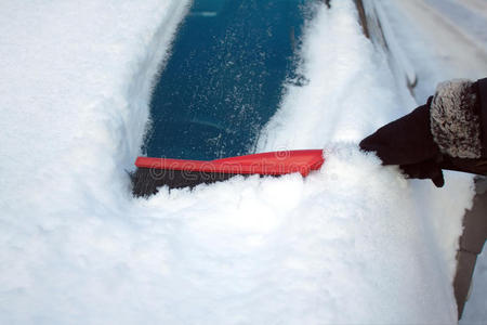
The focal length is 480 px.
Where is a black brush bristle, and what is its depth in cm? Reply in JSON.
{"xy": [171, 180], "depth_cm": 95.8}
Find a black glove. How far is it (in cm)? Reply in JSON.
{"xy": [409, 145], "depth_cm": 74.9}
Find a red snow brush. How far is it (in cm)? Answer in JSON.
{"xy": [219, 169], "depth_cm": 94.4}
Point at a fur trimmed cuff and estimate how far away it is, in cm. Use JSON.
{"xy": [456, 119], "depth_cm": 68.0}
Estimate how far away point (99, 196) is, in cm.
93.5
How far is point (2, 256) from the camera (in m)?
0.81
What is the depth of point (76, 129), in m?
1.04
